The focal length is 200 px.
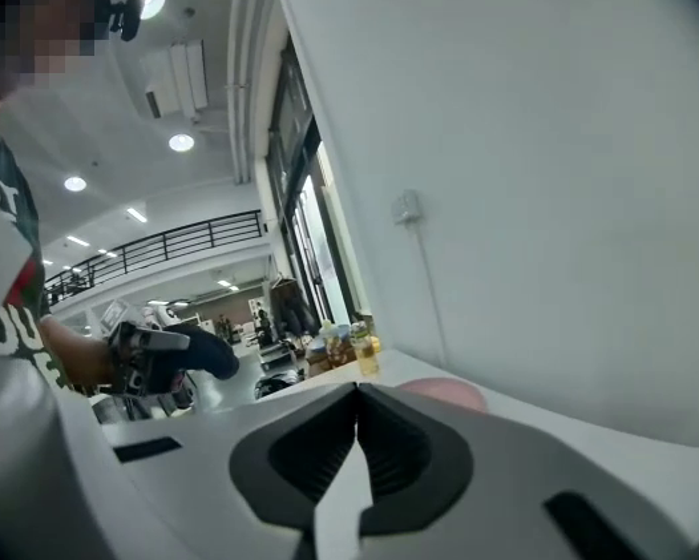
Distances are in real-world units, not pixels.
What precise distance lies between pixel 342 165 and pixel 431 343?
0.83 m

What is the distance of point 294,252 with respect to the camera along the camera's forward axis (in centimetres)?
361.5

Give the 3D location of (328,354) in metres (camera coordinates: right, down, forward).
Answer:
(-0.092, 0.323, 0.838)

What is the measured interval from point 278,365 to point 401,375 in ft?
10.32

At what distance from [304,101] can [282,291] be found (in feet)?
8.74

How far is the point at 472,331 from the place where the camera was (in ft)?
1.56

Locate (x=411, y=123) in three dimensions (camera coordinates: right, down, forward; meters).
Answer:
(0.171, -0.455, 0.480)

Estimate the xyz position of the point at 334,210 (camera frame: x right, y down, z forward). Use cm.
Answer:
(-15.1, -66.9, 189.2)

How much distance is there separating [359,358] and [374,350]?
0.06 metres

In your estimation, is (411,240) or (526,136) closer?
(526,136)

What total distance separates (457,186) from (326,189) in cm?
170.5

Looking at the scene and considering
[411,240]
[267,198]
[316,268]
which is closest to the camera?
[411,240]

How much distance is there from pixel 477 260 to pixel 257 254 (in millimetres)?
4859

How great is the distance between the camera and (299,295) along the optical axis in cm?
333.3

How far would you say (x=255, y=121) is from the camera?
319.4 centimetres

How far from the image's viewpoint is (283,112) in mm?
2692

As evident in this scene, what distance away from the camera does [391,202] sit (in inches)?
23.74

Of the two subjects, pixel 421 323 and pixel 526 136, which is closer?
pixel 526 136

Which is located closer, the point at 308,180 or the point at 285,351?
the point at 308,180

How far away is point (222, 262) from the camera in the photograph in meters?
4.23

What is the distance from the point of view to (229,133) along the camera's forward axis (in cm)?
341.8

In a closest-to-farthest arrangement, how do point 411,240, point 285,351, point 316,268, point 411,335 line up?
point 411,240
point 411,335
point 316,268
point 285,351

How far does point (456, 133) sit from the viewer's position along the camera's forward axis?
379mm
